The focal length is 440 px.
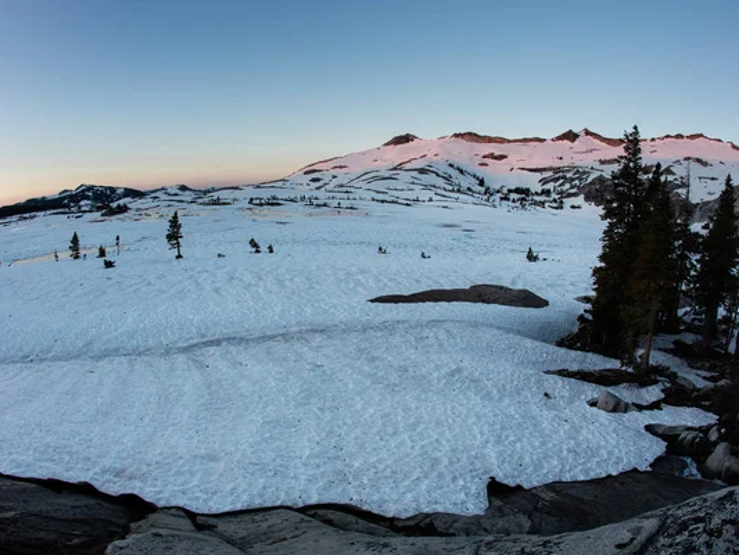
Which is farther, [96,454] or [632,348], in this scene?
[632,348]

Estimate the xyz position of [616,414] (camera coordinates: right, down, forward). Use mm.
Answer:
(12190, 6772, 22073)

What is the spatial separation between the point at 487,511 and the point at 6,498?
43.6ft

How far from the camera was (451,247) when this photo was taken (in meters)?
71.3

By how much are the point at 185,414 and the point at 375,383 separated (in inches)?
381

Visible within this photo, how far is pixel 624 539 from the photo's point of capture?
23.2 feet

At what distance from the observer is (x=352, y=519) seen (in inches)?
518

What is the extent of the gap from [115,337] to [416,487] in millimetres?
25714

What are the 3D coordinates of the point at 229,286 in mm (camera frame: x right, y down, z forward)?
(-14020, 939, 44185)

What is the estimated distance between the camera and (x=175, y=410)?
2097cm

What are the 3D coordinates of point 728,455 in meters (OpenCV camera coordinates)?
(13.74, 6.84, 17.14)

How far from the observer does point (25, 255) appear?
248 feet

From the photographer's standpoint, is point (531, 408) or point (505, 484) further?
point (531, 408)

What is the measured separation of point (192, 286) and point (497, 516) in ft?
125

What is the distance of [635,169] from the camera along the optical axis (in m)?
30.6

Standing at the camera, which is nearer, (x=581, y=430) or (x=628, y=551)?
(x=628, y=551)

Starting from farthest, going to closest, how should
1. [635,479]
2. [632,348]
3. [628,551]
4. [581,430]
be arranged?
[632,348]
[581,430]
[635,479]
[628,551]

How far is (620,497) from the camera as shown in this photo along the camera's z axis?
15.4 m

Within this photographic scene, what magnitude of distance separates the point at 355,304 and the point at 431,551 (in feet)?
96.9

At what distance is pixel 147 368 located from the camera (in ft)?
86.1

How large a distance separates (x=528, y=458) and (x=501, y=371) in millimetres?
8625

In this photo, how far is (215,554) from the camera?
31.7 ft

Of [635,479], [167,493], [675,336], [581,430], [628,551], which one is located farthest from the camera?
[675,336]
